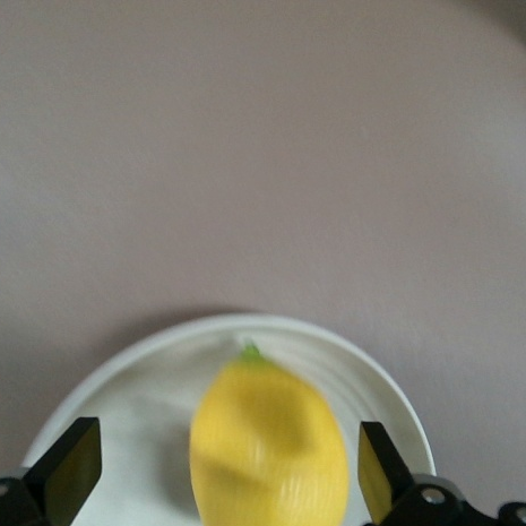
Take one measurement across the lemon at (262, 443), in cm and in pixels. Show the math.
Real span ≈ 6.1 cm
Edge pixels: (190, 443), (343, 443)
Span in the image = 343 - 190 = 153 px
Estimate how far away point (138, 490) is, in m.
0.200
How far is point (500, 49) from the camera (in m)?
0.265
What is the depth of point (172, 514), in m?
0.205
